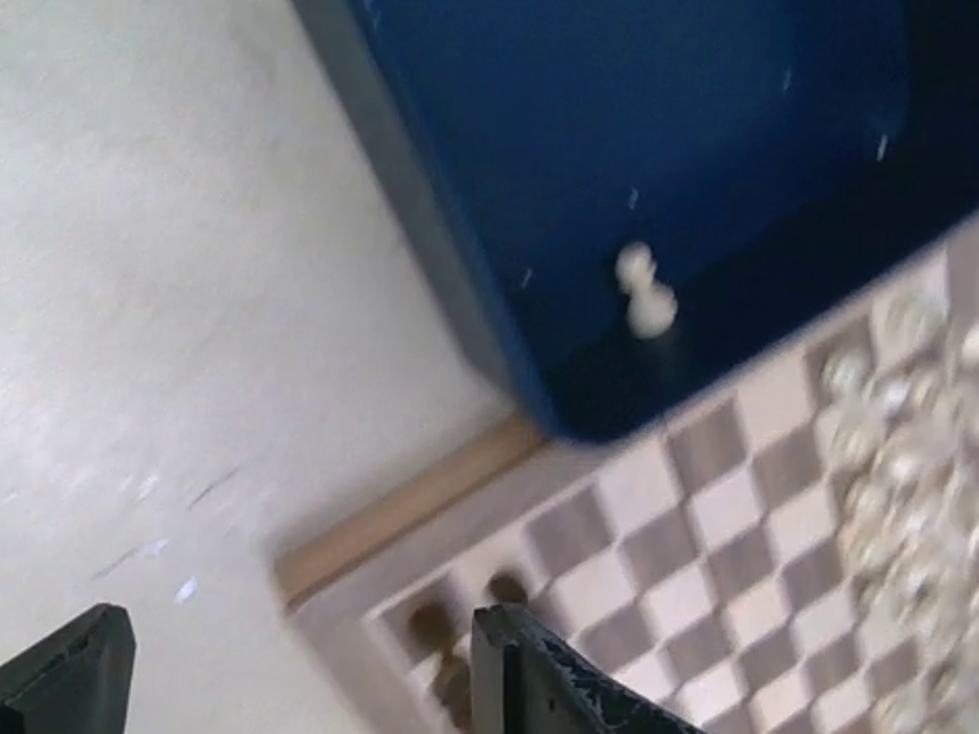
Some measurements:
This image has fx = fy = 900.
[request] What's the horizontal offset of the chessboard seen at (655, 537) from the tool tip in this view in cm? Roughly is fine. Don't use digits.
[reply] twelve centimetres to the right
[request] Should the TCP slide left or right to align with the dark blue tray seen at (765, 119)?
[reply] right
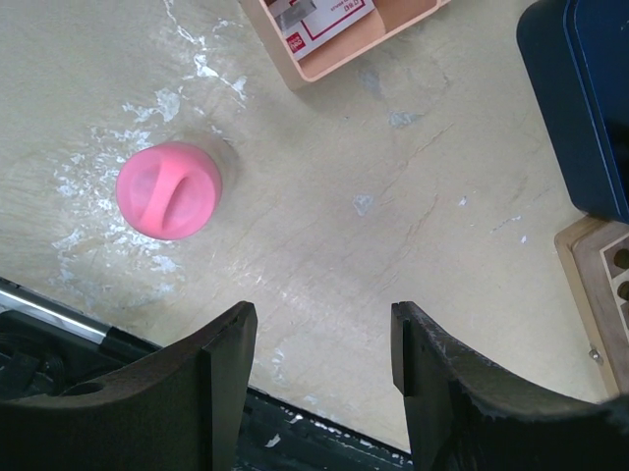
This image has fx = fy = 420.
[request] What's the horizontal offset of the dark blue tray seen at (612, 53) from the tool tip in this view in cm? Roughly is fine. Don't use digits.
[reply] twenty-two centimetres to the right
